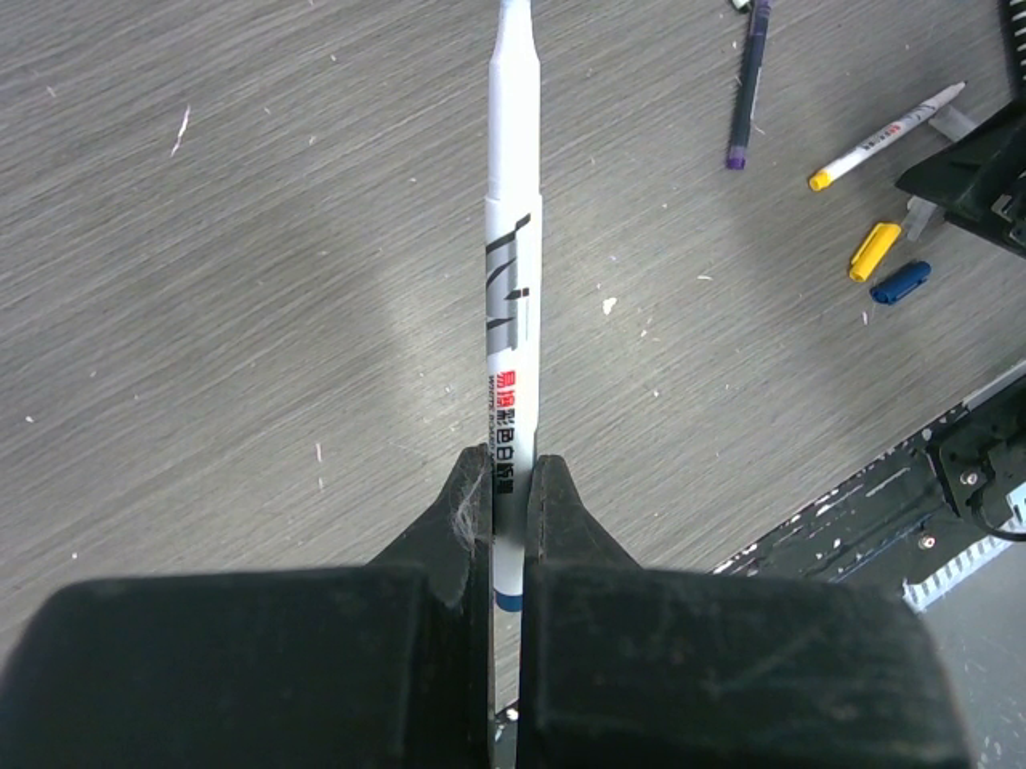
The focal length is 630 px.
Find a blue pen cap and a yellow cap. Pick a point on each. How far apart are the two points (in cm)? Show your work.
Blue pen cap: pixel (892, 289), depth ≈ 40.8 cm
Yellow cap: pixel (885, 233), depth ≈ 40.0 cm
Offset in the image plane ≈ 3.6 cm
Depth offset = 40.8 - 40.0 = 0.8 cm
Total distance = sqrt(offset in the image plane^2 + depth offset^2) = sqrt(3.6^2 + 0.8^2) = 3.7 cm
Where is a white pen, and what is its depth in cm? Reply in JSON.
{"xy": [515, 71], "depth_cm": 9.6}
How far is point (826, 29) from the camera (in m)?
0.379
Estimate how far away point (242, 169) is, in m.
0.312
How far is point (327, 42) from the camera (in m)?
0.313
